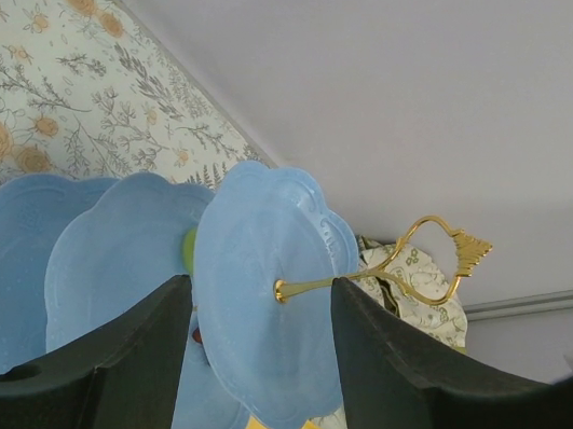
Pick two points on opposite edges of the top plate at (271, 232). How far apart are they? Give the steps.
Physical size: about 14.6 cm
Edge pixels: (257, 418), (285, 168)
Size in pixels = sqrt((285 - 257)^2 + (418 - 168)^2) = 252 px
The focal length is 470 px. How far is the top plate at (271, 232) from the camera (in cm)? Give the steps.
Distance = focal length * physical size / size in pixels = 470 * 14.6 / 252 = 27.2 cm
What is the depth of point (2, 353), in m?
0.33
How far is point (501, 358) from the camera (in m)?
0.93
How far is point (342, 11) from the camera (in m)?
0.51
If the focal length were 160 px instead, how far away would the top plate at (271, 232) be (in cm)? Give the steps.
Distance = focal length * physical size / size in pixels = 160 * 14.6 / 252 = 9.3 cm
